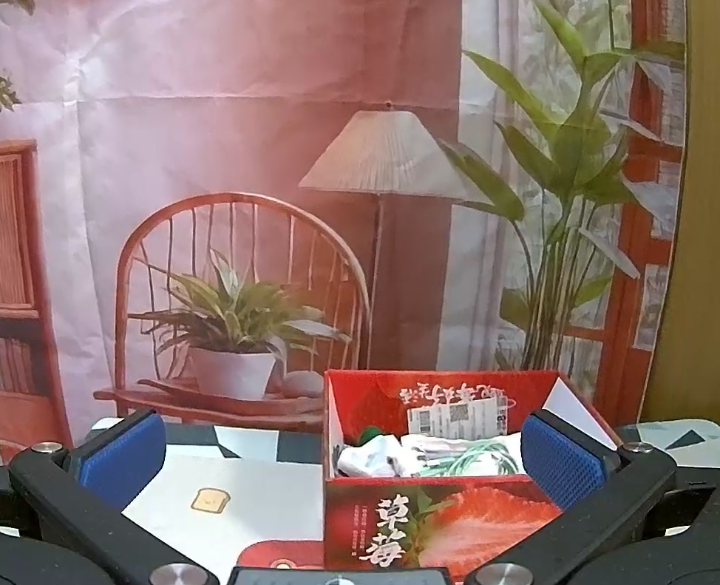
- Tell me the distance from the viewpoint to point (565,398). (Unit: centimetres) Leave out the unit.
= 64.7
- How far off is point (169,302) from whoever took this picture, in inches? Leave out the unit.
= 32.7
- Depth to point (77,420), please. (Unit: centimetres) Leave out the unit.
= 88.6
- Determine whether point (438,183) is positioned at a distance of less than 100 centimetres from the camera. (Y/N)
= Y
